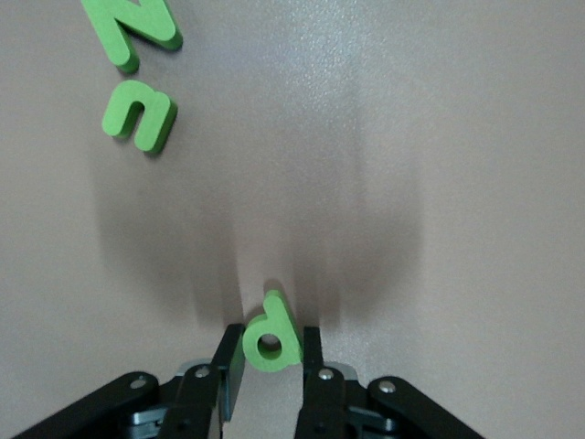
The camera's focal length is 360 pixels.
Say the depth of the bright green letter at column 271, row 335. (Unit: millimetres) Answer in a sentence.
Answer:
From where the picture was taken, the bright green letter at column 271, row 335 is about 159 mm away.
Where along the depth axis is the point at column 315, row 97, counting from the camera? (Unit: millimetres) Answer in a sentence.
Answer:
The point at column 315, row 97 sits 145 mm from the camera.
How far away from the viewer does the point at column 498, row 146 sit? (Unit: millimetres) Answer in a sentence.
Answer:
The z-distance from the camera to the point at column 498, row 146 is 145 mm.
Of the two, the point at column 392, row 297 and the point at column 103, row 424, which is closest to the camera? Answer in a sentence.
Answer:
Between the point at column 103, row 424 and the point at column 392, row 297, the nearer to the camera turns out to be the point at column 103, row 424.
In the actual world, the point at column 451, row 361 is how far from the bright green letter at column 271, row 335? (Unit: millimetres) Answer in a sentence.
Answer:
The vector from the point at column 451, row 361 to the bright green letter at column 271, row 335 has a length of 82 mm.
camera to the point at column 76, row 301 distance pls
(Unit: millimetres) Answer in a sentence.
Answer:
The camera is separated from the point at column 76, row 301 by 160 mm.
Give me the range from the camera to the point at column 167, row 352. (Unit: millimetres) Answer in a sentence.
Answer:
The z-distance from the camera to the point at column 167, row 352 is 162 mm.
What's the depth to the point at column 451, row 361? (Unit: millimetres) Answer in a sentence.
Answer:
The point at column 451, row 361 has a depth from the camera of 158 mm.
